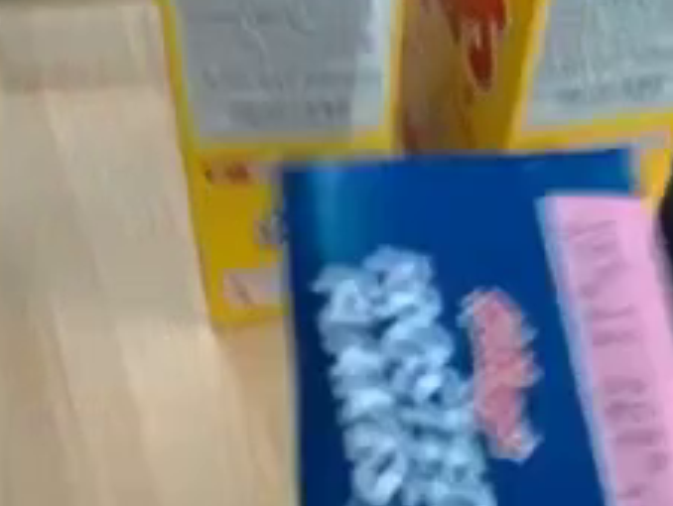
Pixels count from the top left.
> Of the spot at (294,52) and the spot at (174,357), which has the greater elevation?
the spot at (294,52)
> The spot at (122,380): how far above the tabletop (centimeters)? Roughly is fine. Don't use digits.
fifteen centimetres
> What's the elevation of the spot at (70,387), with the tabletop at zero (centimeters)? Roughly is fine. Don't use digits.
fifteen centimetres
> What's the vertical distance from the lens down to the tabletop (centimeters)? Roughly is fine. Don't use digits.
thirty-five centimetres
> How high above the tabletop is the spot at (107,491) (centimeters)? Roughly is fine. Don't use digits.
fifteen centimetres
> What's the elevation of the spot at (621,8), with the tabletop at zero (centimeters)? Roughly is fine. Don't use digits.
twenty-four centimetres
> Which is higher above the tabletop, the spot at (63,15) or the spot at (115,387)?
the spot at (115,387)
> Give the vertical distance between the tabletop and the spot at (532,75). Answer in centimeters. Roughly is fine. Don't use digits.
twenty-three centimetres
